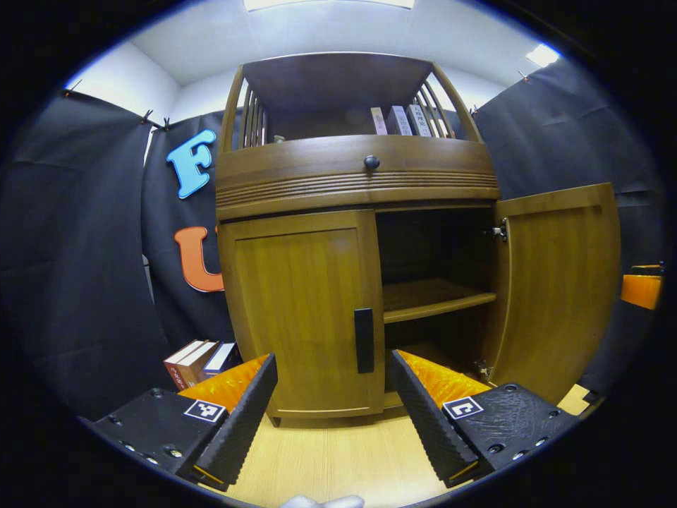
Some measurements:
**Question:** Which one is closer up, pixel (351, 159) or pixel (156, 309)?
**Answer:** Should be pixel (351, 159).

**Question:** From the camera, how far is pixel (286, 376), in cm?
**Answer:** Its depth is about 38.3cm.

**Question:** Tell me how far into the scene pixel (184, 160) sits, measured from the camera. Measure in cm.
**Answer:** About 76.6cm.

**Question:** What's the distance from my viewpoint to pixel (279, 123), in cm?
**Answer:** 69.2cm, roughly.

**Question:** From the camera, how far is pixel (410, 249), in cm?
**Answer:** It's 73.8cm away.

